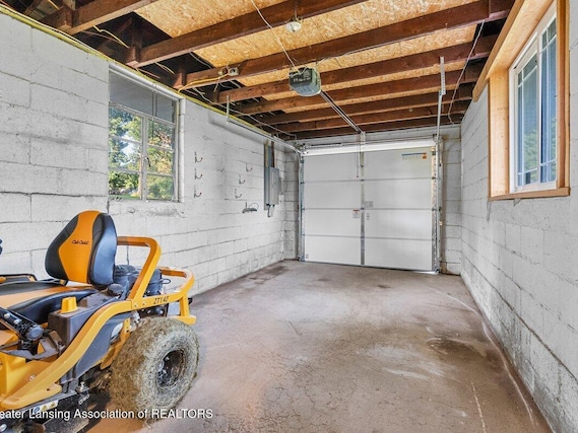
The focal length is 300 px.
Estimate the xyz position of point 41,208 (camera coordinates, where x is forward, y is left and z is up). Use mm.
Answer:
(2359, 1985, 65)

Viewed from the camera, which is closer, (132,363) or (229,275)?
(132,363)

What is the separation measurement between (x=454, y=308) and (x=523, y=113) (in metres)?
2.17

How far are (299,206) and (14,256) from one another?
4.98m

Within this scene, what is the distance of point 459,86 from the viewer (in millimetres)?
4074

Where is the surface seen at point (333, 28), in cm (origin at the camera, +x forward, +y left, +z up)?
(270, -39, 165)

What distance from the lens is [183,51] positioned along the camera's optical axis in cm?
278

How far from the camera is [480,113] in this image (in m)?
3.57

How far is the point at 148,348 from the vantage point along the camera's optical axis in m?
1.58

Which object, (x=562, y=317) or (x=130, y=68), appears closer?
(x=562, y=317)

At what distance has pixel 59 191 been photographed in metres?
2.48

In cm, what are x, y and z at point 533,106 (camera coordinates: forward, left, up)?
(243, -188, 85)

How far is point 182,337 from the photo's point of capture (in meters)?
1.79

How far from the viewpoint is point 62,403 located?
1310mm

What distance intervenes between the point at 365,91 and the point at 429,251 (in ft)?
10.5

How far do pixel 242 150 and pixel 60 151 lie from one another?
2.91 m

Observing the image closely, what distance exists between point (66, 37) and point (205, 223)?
249 cm

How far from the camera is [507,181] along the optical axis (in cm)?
298

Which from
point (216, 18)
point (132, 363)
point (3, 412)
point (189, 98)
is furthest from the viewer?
point (189, 98)

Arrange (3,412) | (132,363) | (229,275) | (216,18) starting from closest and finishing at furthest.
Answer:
(3,412)
(132,363)
(216,18)
(229,275)

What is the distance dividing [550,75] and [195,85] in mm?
3229

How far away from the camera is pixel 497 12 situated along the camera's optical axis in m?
2.32

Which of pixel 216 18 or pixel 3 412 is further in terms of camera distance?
pixel 216 18
